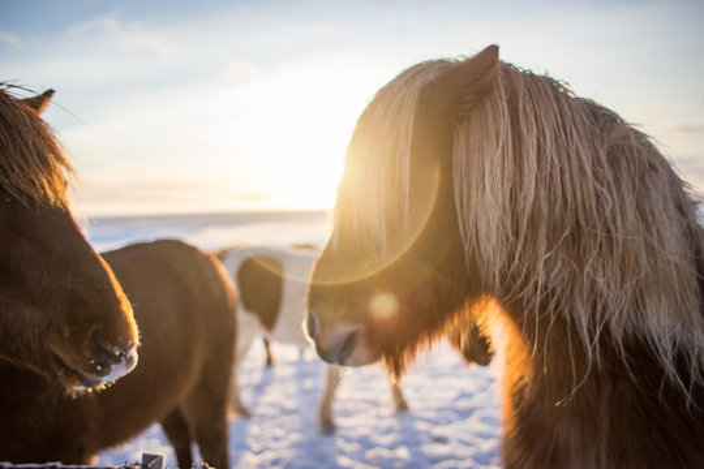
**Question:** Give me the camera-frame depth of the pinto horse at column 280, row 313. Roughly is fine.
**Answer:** 3034 millimetres

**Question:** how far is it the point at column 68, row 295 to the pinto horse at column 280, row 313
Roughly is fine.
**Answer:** 2075 millimetres

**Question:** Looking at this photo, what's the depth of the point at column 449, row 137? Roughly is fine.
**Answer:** 971 millimetres

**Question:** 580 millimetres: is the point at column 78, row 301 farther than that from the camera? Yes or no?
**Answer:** Yes

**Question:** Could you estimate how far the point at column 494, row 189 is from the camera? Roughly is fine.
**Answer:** 934 millimetres

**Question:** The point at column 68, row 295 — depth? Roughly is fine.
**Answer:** 1008 millimetres

